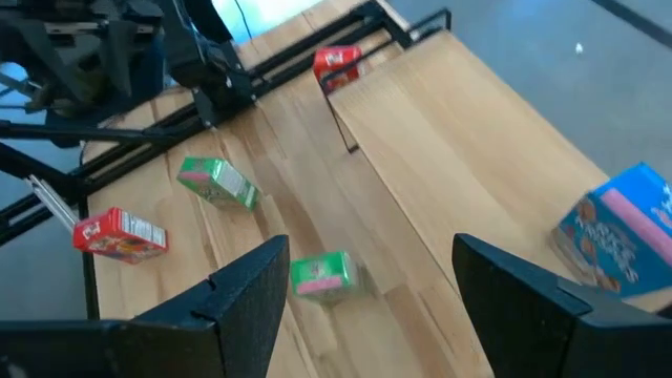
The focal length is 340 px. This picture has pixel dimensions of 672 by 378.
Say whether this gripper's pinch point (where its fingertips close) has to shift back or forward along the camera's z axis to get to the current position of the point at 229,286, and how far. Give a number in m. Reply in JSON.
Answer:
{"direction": "back", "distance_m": 0.038}

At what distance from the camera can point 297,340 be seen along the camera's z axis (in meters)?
0.494

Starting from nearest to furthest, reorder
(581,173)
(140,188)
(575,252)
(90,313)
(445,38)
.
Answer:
(575,252), (581,173), (445,38), (90,313), (140,188)

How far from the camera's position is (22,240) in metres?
0.710

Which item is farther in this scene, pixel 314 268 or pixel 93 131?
pixel 93 131

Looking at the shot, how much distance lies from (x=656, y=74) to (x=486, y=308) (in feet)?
6.411

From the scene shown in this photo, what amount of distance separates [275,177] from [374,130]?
0.252 m

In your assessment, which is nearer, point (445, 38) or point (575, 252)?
point (575, 252)

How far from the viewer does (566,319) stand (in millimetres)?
58

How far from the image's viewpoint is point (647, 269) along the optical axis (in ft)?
0.706

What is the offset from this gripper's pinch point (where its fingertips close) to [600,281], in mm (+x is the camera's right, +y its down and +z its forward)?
(200, 56, 165)

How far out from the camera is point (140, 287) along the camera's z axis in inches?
23.33

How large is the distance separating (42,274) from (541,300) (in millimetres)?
876

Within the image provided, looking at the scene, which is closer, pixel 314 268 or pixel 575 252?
pixel 575 252

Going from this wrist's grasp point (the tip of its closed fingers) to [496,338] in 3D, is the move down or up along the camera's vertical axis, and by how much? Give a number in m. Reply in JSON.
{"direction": "down", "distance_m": 0.017}

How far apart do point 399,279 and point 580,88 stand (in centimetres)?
150.9

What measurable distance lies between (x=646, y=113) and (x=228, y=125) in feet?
5.361

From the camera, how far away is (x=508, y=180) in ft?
1.216

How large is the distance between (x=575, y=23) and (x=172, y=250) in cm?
201.0

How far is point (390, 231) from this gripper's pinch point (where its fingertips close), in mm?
429

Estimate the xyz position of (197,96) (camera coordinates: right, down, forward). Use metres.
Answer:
(-0.308, -0.202, 0.725)

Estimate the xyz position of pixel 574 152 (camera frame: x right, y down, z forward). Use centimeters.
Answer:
(25.2, -4.0, 36.5)

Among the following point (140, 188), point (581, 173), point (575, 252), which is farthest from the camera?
point (140, 188)

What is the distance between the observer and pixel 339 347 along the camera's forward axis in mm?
477

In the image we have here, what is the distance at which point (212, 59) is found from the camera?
607 mm

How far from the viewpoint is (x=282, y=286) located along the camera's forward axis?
98 millimetres

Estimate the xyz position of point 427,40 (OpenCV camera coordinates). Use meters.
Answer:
(0.121, -0.211, 0.477)
